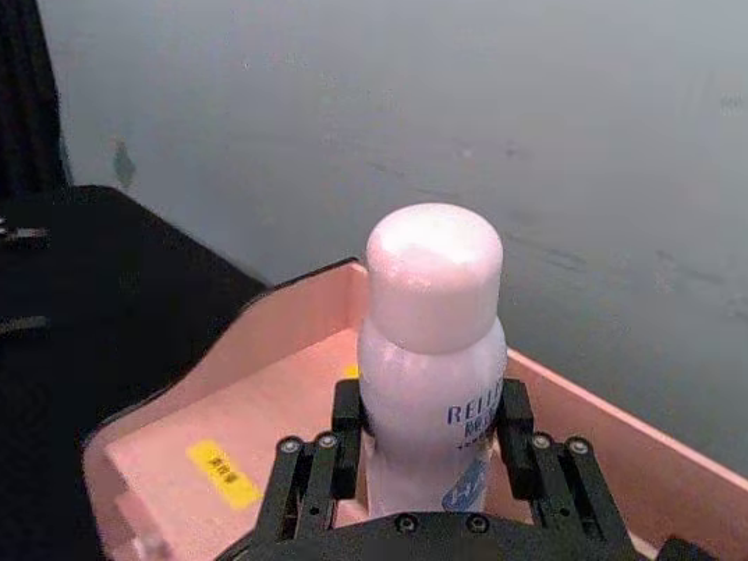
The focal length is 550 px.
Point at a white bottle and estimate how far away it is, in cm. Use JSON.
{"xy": [431, 341], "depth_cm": 12.9}
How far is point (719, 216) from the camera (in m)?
0.294
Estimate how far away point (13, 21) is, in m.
0.810
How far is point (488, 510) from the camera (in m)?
0.268
